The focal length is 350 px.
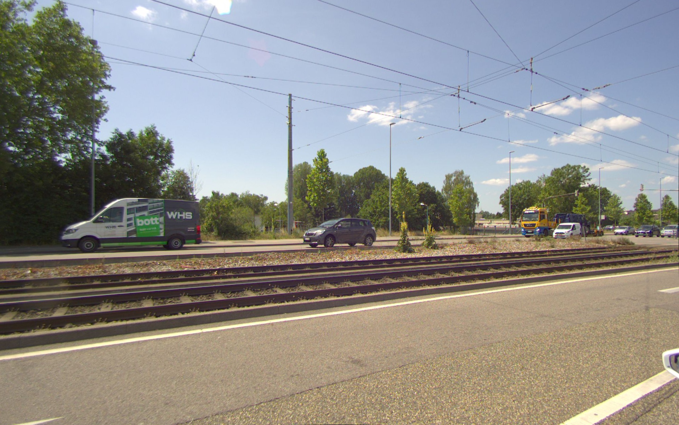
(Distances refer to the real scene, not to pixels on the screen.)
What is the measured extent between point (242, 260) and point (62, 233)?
1597 centimetres

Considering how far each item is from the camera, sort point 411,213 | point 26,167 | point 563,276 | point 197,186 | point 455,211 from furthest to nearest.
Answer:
point 411,213, point 455,211, point 197,186, point 26,167, point 563,276

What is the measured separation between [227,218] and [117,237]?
11.4 meters

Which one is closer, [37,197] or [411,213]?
[37,197]

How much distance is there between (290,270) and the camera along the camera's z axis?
33.4 feet

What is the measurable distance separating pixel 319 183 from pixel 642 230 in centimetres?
4625

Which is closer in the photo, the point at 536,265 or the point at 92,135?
the point at 536,265

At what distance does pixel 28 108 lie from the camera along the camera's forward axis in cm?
2094

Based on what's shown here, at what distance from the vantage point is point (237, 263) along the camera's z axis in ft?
38.6

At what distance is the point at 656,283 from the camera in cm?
826

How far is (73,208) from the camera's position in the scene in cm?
2157

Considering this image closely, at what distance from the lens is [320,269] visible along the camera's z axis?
1007cm

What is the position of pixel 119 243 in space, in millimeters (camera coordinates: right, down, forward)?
(-10554, 1315, 16511)

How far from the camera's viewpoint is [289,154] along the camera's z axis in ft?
102

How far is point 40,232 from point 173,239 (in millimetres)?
9179

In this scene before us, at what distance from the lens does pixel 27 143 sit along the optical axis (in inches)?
775

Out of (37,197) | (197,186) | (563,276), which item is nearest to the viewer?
(563,276)

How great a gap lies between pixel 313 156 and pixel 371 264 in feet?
76.9

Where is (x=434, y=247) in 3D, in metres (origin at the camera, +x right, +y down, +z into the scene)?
(4.96, 1.66, 18.77)

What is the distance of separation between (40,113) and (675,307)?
29347mm

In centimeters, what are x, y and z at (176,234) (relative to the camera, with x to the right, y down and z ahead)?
(-852, 98, 1793)

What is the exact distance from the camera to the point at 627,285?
7789mm
